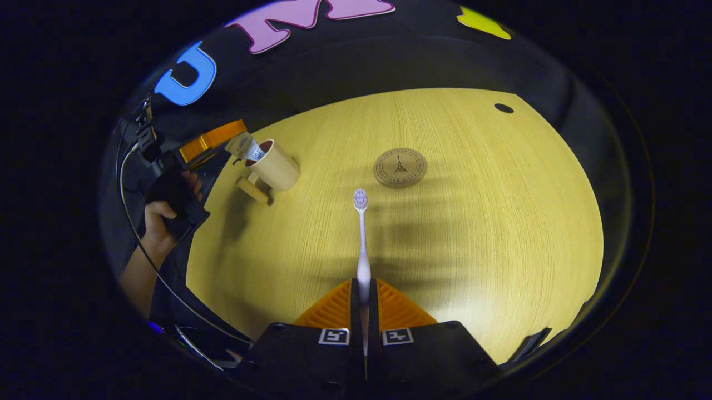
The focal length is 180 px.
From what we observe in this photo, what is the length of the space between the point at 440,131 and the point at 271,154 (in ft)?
1.102

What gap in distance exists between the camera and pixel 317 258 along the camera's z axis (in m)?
0.265

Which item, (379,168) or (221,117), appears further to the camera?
(221,117)

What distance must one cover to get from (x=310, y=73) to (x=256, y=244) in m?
0.521

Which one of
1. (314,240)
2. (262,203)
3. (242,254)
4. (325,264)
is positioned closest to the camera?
(325,264)

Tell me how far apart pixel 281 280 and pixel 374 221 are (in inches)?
7.75

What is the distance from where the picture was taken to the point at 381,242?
0.811 ft

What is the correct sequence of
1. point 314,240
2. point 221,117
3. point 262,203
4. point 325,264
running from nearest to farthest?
point 325,264
point 314,240
point 262,203
point 221,117

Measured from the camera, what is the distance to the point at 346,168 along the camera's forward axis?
342 mm

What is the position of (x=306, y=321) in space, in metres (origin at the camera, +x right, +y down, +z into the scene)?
(-0.027, 0.070, 0.072)

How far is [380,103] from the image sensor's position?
0.430 meters

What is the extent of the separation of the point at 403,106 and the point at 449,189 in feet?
0.996

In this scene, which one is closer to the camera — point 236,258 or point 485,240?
point 485,240

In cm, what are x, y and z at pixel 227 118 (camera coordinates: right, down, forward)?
(-51.9, -39.3, 49.2)

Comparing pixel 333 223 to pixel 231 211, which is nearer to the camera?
pixel 333 223

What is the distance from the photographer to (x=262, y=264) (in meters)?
0.292

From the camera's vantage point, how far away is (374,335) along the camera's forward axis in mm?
62

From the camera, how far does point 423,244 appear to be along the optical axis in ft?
0.739

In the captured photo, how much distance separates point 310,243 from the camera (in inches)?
11.18

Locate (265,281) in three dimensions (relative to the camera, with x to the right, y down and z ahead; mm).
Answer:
(-170, 161, 272)

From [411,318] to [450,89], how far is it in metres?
0.605

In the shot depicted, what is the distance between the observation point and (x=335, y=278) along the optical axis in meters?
0.241

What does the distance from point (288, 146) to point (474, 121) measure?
1.608 ft
